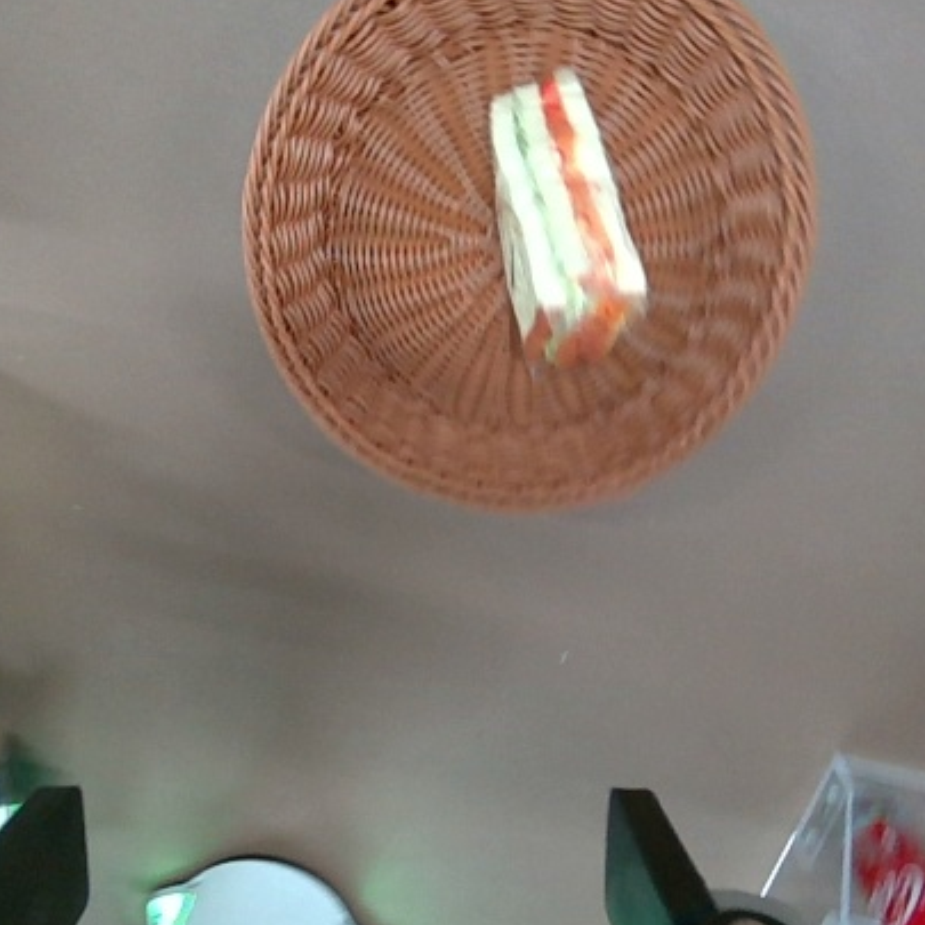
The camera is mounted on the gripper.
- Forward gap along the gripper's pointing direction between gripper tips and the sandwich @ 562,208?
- 27.3 centimetres
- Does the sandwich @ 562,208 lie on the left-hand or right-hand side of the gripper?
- right
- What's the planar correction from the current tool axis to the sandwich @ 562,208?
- right 8.0 centimetres; up 15.1 centimetres
